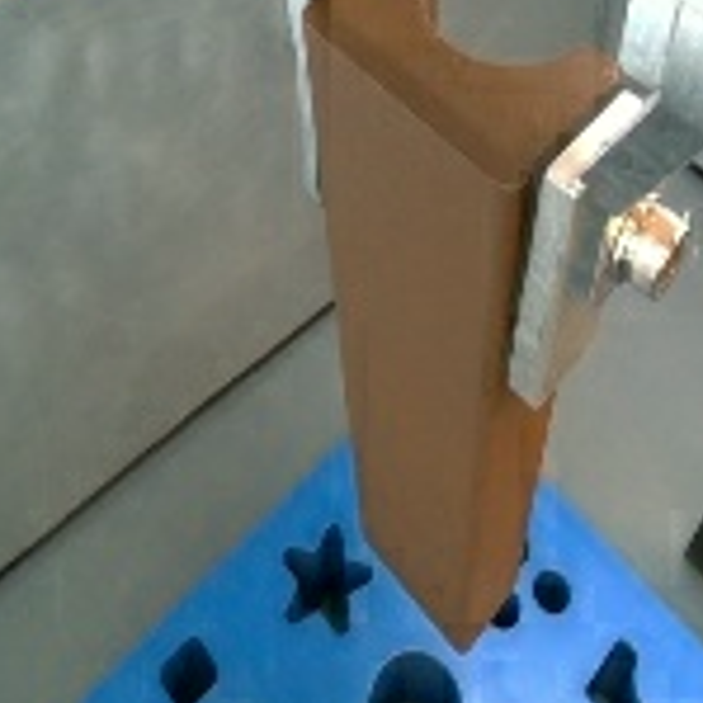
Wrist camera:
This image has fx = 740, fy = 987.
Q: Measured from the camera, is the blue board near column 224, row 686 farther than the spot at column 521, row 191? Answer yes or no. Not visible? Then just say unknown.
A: yes
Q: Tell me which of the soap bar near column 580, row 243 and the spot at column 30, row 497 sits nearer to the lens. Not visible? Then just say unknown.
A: unknown
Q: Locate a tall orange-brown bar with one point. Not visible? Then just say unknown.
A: column 431, row 318
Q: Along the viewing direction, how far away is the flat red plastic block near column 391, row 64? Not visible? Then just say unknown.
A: unknown
